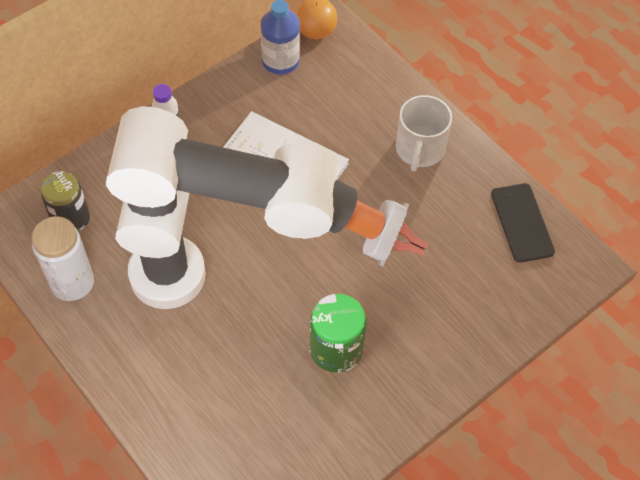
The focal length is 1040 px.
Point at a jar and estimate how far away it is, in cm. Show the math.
Position in the image: (62, 258)
Endpoints: (40, 266), (84, 250)
Span in pixels = sqrt((84 - 40)**2 + (266 - 250)**2) = 47 px
True span ~ 6.9 cm
Distance = focal length * true span / span in pixels = 1040 * 6.9 / 47 = 152.7 cm
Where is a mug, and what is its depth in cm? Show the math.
Position in the image: (425, 123)
Endpoints: (418, 166), (428, 96)
Span in pixels = sqrt((428 - 418)**2 + (166 - 96)**2) = 71 px
True span ~ 12.2 cm
Distance = focal length * true span / span in pixels = 1040 * 12.2 / 71 = 178.7 cm
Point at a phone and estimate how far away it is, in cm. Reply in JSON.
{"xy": [522, 223], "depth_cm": 175.2}
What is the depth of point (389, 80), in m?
1.913
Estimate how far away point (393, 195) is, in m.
1.786
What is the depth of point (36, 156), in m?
2.060
